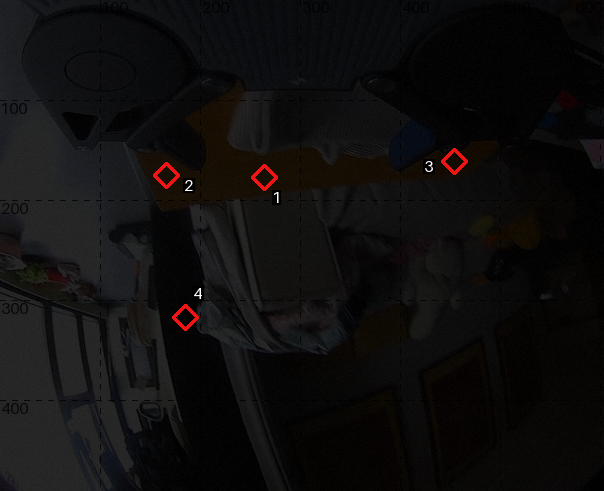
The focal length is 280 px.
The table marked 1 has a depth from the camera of 37 centimetres.
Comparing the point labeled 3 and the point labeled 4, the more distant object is the point labeled 4.
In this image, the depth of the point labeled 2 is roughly 30 centimetres.
